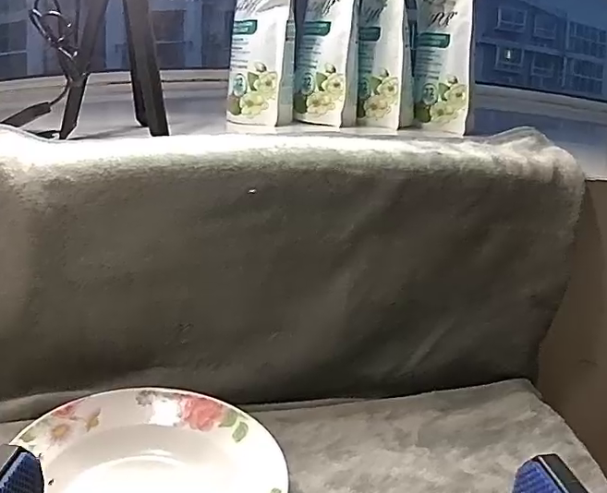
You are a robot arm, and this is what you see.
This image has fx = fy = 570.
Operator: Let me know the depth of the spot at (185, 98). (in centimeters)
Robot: 106.3 cm
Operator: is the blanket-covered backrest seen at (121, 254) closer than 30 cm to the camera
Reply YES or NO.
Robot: NO
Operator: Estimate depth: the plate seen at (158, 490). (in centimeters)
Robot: 32.0 cm
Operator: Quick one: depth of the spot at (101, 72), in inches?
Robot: 42.0 in
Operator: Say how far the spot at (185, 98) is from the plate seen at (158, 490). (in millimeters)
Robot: 874 mm
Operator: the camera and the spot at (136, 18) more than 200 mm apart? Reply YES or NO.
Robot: YES
